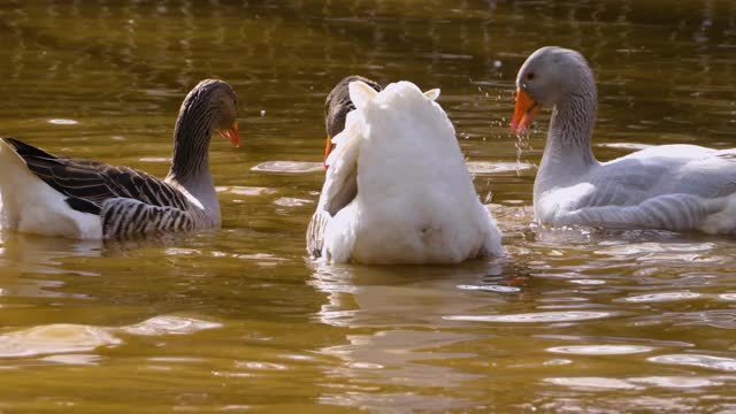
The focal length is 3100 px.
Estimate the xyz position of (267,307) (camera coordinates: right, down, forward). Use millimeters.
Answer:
(-476, 476, 14664)

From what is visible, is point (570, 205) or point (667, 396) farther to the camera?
point (570, 205)

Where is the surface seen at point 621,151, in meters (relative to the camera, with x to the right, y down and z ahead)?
(2.01, -0.44, 24.55)

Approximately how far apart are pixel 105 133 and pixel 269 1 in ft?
60.3

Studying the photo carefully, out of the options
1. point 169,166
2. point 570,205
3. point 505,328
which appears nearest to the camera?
point 505,328

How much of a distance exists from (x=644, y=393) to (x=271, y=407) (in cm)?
141

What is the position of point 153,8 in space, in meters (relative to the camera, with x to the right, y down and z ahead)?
(-2.89, -2.68, 41.81)

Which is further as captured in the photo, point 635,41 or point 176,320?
point 635,41

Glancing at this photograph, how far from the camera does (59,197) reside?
1866 centimetres

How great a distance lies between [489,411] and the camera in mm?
11008

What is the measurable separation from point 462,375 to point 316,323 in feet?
6.74

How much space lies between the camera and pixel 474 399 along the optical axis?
11281 millimetres

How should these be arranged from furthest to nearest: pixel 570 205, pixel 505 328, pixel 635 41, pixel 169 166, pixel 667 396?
pixel 635 41 > pixel 169 166 > pixel 570 205 > pixel 505 328 > pixel 667 396

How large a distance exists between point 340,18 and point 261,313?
26.0 meters

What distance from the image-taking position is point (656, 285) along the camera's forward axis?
15695 millimetres

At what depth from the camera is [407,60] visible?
33.6 meters

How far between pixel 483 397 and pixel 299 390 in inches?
27.5

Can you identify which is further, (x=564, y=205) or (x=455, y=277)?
(x=564, y=205)

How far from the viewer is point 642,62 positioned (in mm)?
33812

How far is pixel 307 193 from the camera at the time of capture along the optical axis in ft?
71.3

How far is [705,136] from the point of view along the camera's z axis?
25.0 metres

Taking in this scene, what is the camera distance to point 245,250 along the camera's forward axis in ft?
59.5

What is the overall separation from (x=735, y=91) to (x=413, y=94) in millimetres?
14740
